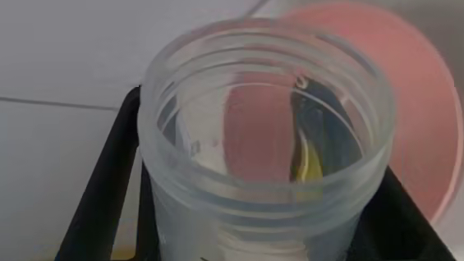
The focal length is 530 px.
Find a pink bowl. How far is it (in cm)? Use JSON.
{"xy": [386, 38], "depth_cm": 30.0}
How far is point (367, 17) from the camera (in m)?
0.29
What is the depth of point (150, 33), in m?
0.40
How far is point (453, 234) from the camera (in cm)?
31.6
